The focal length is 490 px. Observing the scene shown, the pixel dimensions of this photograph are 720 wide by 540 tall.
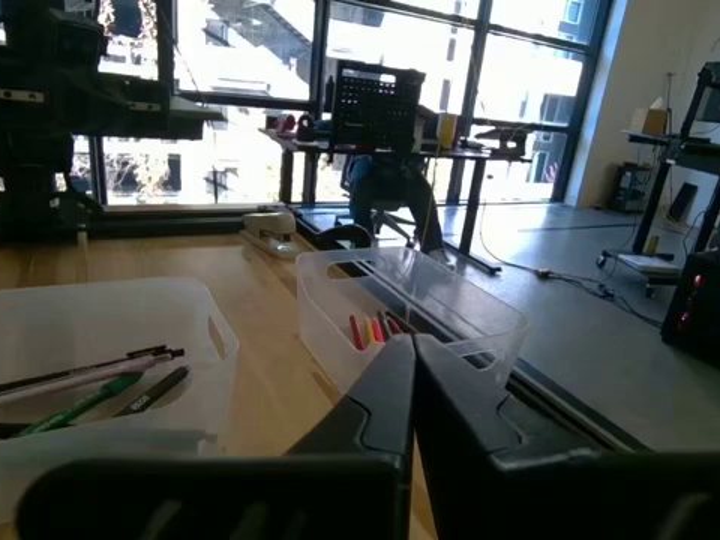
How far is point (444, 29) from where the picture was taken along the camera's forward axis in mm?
4351

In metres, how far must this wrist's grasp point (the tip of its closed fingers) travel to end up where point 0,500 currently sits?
0.275

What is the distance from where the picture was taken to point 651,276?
3.260 metres

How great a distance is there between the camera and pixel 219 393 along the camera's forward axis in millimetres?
313

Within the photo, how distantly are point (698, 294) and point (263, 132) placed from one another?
2479 mm

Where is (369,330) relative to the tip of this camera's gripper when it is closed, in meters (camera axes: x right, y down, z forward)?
(-0.002, 0.042, 0.383)

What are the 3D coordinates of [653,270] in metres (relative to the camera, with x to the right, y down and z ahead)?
(2.004, 0.006, 3.263)

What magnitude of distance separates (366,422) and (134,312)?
1.208ft

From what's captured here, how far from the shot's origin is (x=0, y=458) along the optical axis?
0.807 feet

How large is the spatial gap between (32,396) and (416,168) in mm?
2981

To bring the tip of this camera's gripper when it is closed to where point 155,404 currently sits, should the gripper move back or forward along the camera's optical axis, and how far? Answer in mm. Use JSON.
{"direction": "forward", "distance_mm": 255}

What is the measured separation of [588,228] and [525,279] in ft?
6.301

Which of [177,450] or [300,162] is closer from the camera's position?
[177,450]

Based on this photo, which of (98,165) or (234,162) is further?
(234,162)

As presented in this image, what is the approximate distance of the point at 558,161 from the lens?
5387 millimetres

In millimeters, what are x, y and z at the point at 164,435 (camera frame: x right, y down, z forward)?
(-114, 97, 284)

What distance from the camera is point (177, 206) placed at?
803mm

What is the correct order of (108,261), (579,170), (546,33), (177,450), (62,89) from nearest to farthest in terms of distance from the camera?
(177,450) → (62,89) → (108,261) → (546,33) → (579,170)

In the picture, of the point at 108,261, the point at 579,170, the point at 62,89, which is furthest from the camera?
the point at 579,170

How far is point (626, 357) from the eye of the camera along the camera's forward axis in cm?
234.7

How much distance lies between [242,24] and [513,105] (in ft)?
9.203

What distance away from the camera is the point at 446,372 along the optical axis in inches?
3.30

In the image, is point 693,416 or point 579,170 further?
point 579,170

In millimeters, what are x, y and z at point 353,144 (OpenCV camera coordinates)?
(-34, -666, 2596)

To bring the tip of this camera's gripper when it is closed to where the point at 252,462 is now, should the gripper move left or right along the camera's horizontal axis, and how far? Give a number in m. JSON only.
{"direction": "left", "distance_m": 0.021}

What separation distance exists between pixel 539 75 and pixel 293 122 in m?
3.238

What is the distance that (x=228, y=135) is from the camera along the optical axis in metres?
3.515
